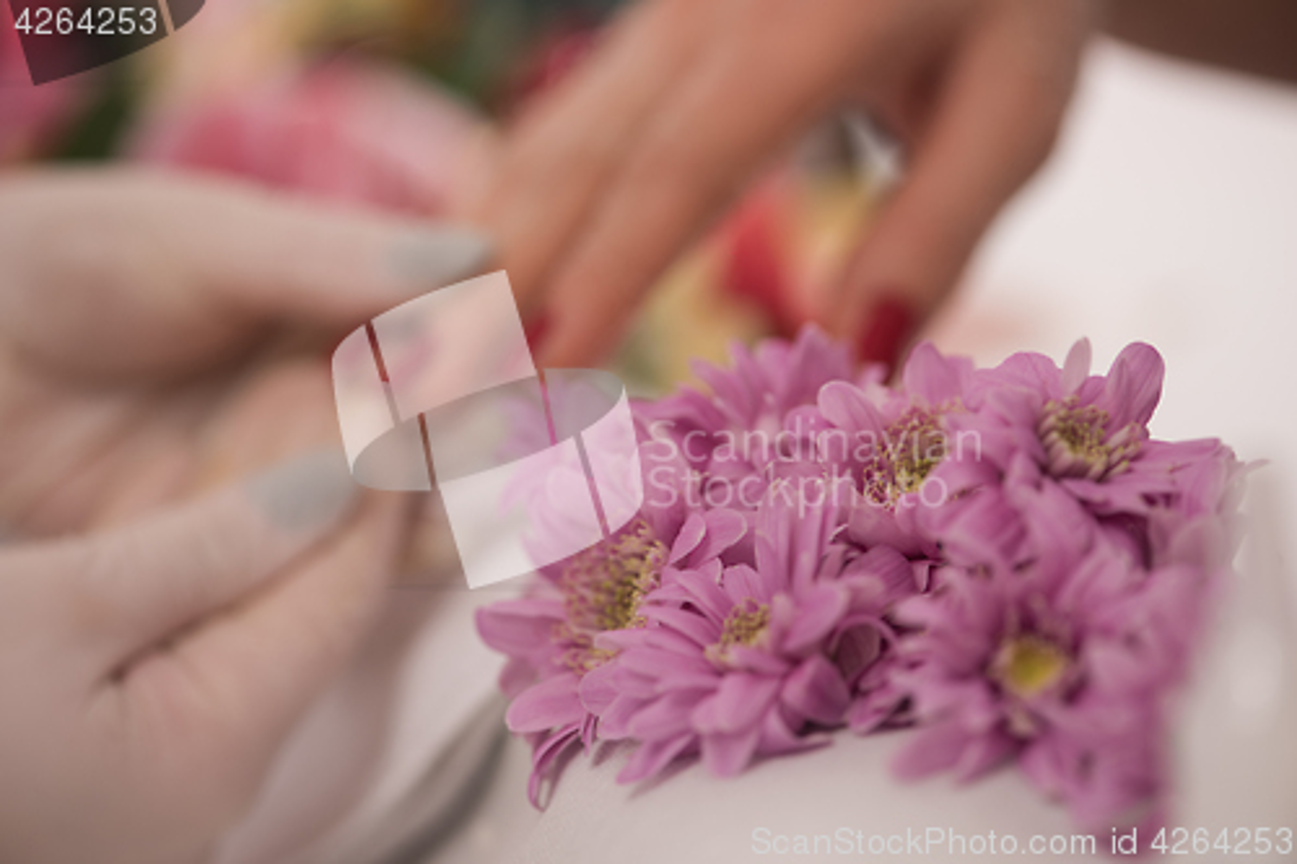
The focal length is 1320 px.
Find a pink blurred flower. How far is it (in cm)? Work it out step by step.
Pixel: (590, 616)
Endpoints: (509, 727), (683, 507)
Span in the image = sqrt((683 - 509)^2 + (727 - 507)^2) = 280 px
True span ≈ 6.0 cm
Depth = focal length * true span / span in the image = 1320 * 6.0 / 280 = 28.3 cm
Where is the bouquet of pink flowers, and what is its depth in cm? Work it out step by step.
Pixel: (888, 574)
Endpoints: (478, 621), (1230, 543)
Span in the image = sqrt((1230 - 478)^2 + (621 - 543)^2) = 756 px
True span ≈ 13.9 cm
Depth = focal length * true span / span in the image = 1320 * 13.9 / 756 = 24.3 cm
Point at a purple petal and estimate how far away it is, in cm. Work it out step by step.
Pixel: (1134, 385)
Endpoints: (1116, 429), (1147, 346)
Span in the image = sqrt((1147 - 1116)^2 + (429 - 346)^2) = 89 px
True span ≈ 1.7 cm
Depth = focal length * true span / span in the image = 1320 * 1.7 / 89 = 25.2 cm
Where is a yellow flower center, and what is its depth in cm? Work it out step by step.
Pixel: (904, 457)
Endpoints: (872, 499), (935, 416)
Span in the image = sqrt((935 - 872)^2 + (499 - 416)^2) = 104 px
True span ≈ 2.1 cm
Depth = focal length * true span / span in the image = 1320 * 2.1 / 104 = 26.7 cm
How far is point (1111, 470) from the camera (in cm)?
24.0
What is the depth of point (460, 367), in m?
0.424
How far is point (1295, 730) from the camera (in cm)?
20.7
